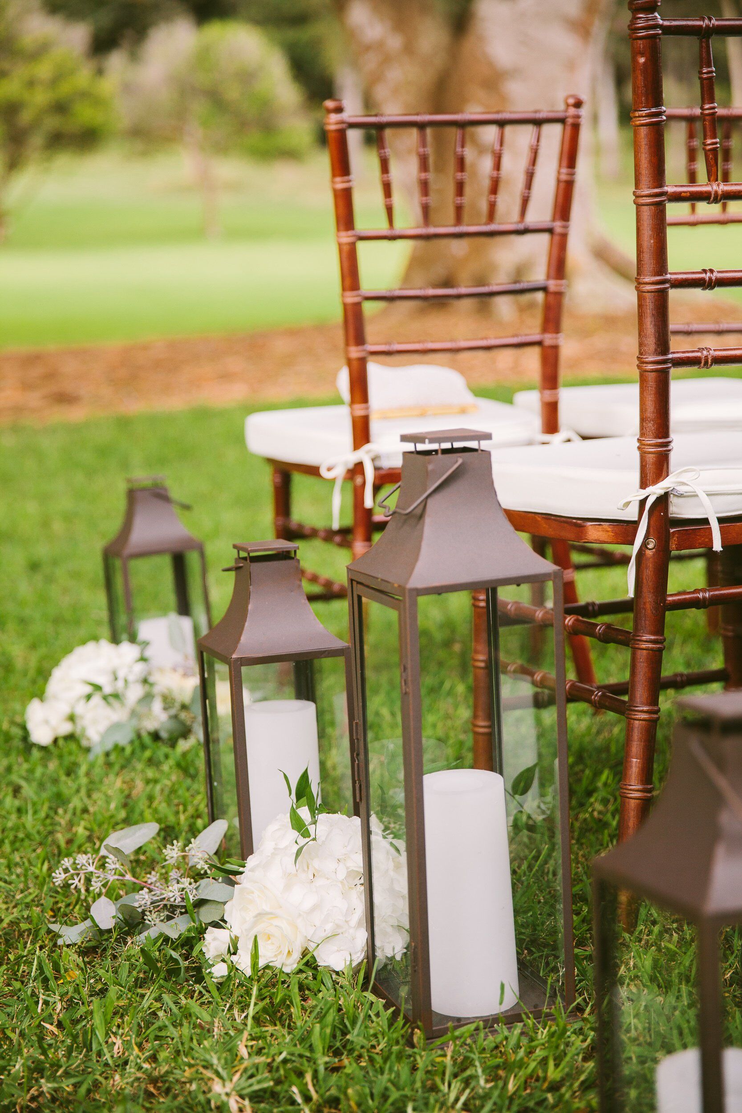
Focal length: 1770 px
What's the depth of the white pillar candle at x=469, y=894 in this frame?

176 cm

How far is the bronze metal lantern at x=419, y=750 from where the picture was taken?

170 cm

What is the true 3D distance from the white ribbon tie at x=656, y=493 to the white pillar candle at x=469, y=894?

46 cm

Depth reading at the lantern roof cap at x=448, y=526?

170 cm

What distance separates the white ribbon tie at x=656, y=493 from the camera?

186 cm

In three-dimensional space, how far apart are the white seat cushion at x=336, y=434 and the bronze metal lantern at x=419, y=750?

94 cm

